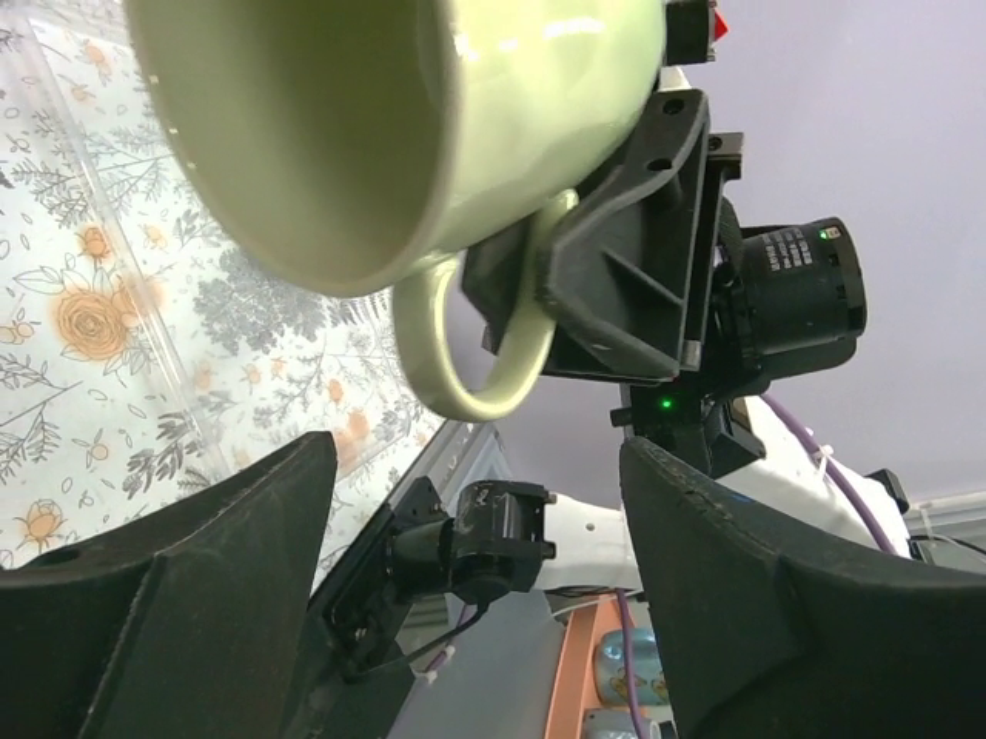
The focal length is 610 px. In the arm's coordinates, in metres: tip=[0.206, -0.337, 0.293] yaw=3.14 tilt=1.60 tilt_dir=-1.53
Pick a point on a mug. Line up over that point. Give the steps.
Mug: at (358, 139)
Going straight down, the gripper lands: left of the picture
Gap right in the picture ≈ -0.060 m, after correcting for the viewing angle (in raw pixels, the point is right of the landing spot)
Gap up in the picture ≈ 0.055 m
Picture right, in the arm's axes = (cos(yaw), sin(yaw)) = (cos(3.14), sin(3.14)) = (-1.000, 0.002)
Picture up, in the arm's axes = (-sin(yaw), cos(yaw)) = (-0.002, -1.000)
Move = gap right × picture right + gap up × picture up = -0.060 × (-1.000, 0.002) + 0.055 × (-0.002, -1.000) = (0.060, -0.055) m
Goal = tip + move = (0.206, -0.337) + (0.060, -0.055) = (0.266, -0.392) m
Length of the move = √(0.060² + (-0.055)²) = 0.081 m
Already lined up (within 0.02 m)? 0.081 ≥ 0.02, so no
